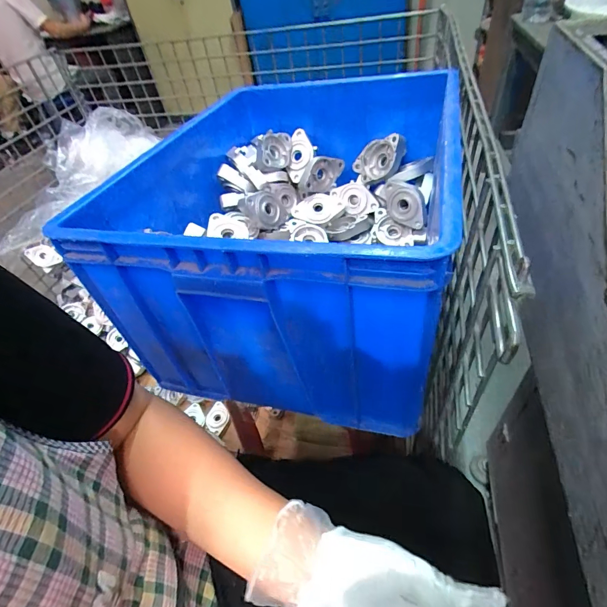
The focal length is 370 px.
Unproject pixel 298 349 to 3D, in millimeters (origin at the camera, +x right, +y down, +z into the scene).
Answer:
(-5, 51, 409)

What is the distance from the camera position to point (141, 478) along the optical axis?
0.329 meters

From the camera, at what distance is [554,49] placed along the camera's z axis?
0.414 m

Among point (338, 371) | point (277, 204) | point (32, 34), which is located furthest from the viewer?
point (32, 34)

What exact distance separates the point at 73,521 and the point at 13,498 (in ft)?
0.144

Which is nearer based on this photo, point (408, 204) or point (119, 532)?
point (119, 532)

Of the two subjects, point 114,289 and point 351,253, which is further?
point 114,289

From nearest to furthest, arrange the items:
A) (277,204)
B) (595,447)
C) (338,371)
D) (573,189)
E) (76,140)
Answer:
(595,447) → (573,189) → (338,371) → (277,204) → (76,140)

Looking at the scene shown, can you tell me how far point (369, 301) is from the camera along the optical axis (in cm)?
32.8

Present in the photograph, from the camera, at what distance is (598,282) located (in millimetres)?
279

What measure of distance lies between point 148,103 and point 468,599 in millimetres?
1363

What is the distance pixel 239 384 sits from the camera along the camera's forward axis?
1.636ft

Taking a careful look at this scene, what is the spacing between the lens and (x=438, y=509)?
0.522 m

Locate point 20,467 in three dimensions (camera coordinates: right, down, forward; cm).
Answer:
(-14.5, 8.4, 18.9)

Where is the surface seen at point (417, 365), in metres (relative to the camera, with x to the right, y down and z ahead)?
(0.114, 0.062, 0.367)

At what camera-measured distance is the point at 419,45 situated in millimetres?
984

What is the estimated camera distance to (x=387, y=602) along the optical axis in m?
0.248

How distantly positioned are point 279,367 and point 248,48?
37.72 inches

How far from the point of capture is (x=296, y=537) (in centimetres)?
27.4

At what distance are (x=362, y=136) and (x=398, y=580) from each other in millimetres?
755

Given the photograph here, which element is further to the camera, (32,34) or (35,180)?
(32,34)

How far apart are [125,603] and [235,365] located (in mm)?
249

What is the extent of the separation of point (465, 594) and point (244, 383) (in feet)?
1.073
